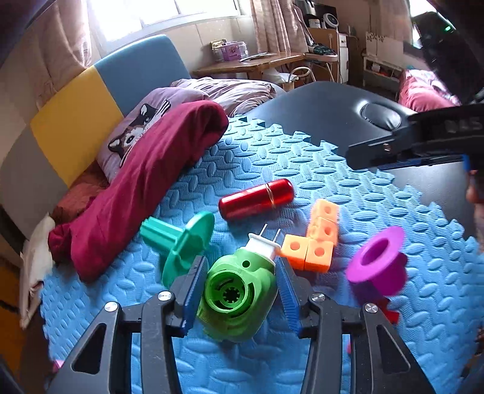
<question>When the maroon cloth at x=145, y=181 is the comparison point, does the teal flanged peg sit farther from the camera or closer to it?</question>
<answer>Closer.</answer>
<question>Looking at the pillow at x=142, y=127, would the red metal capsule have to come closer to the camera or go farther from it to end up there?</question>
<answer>Farther.</answer>
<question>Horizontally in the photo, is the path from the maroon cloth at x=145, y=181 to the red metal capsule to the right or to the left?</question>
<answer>Right.</answer>
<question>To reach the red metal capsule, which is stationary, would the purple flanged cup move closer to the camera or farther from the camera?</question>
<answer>Farther.</answer>
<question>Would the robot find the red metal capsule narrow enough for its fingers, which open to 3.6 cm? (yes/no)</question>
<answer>Yes.</answer>
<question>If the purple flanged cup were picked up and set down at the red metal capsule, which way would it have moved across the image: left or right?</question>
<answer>Left.</answer>
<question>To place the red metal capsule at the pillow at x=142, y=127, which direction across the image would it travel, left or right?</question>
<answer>Left.</answer>
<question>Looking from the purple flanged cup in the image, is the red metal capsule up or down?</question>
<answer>Up.</answer>
